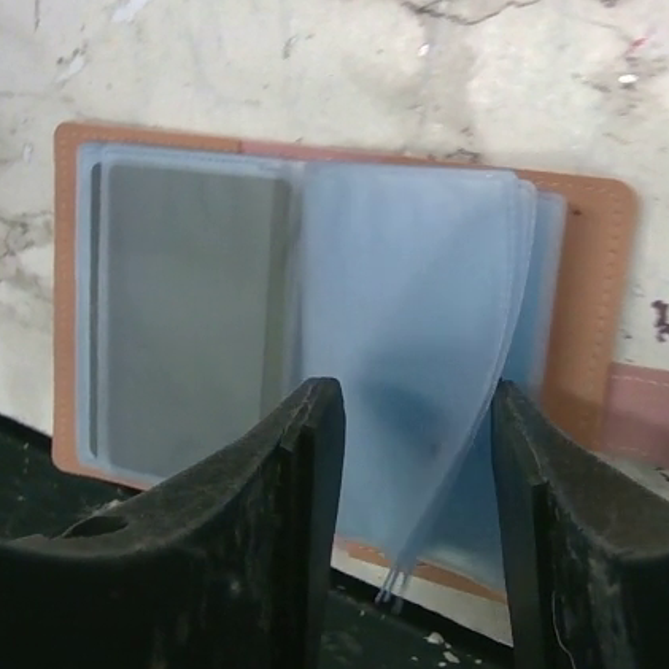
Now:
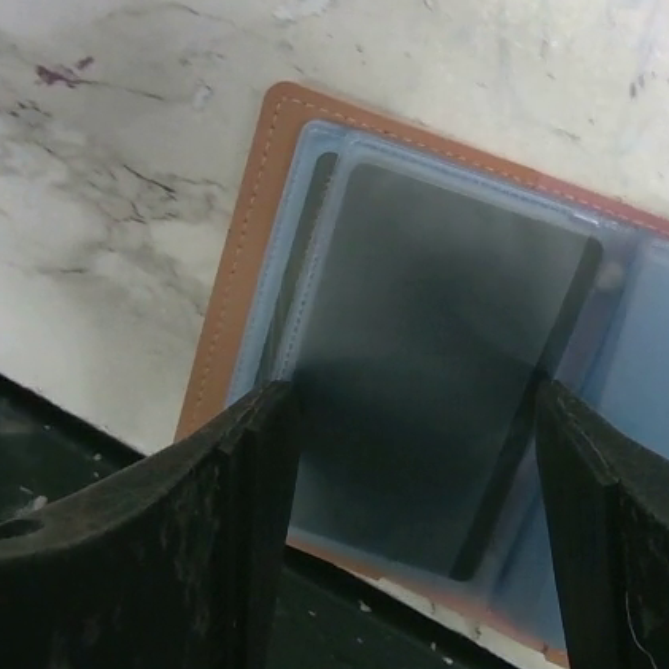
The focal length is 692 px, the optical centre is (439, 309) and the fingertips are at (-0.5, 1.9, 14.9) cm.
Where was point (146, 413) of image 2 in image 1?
[43, 401]
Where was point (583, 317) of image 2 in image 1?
[290, 243]
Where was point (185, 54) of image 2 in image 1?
[12, 126]
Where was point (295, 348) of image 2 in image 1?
[106, 322]
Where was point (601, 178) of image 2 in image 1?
[284, 128]
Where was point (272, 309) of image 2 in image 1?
[88, 295]
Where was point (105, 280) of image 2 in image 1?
[1, 304]
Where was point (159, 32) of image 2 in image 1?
out of view
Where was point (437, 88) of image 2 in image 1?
[162, 97]
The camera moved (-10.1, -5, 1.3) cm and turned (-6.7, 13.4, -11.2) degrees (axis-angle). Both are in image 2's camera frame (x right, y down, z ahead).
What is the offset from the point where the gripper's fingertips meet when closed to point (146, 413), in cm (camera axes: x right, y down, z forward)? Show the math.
Match in image 1: (43, 401)
Lens distortion: small
With the camera's turn undone = (43, 401) rotated by (6.7, -13.4, 11.2) degrees = (-213, 218)
Shift in x = -213 − 146 = -359 px
Pixels from centre = -213 − 439 = -652 px
Depth = (focal length × move right − pixels from centre × move ahead) / shift = (692 × (-10.1) − (-652) × 1.3) / (-359) = (-6989.2 − (-847.6)) / (-359) = -6141.6 / (-359) = 17.1 cm
Right of the camera = (x − centre x) × depth / focal length = (146 − 439) × 17.1 / 692 = -7.2 cm
Down from the camera = (y − centre y) × depth / focal length = (413 − 309) × 17.1 / 692 = 2.6 cm
Offset = (right, down, depth) − fingertips = (-7.2, 2.6, 17.1) − (-0.5, 1.9, 14.9) = (-6.7, 0.7, 2.2) cm
Between the fingers? no
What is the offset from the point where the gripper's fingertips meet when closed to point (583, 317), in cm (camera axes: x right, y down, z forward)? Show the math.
Match in image 1: (290, 243)
Lens distortion: small
With the camera's turn undone = (290, 243) rotated by (6.7, -13.4, 11.2) degrees = (130, 103)
Shift in x = 130 − 583 = -453 px
Pixels from centre = 130 − 439 = -309 px
Depth = (focal length × move right − pixels from centre × move ahead) / shift = (692 × (-10.1) − (-309) × 1.3) / (-453) = (-6989.2 − (-401.7)) / (-453) = -6587.5 / (-453) = 14.5 cm
Right of the camera = (x − centre x) × depth / focal length = (583 − 439) × 14.5 / 692 = 3.0 cm
Down from the camera = (y − centre y) × depth / focal length = (317 − 309) × 14.5 / 692 = 0.2 cm
Offset = (right, down, depth) − fingertips = (3.0, 0.2, 14.5) − (-0.5, 1.9, 14.9) = (3.5, -1.7, -0.4) cm
Between the fingers? maybe
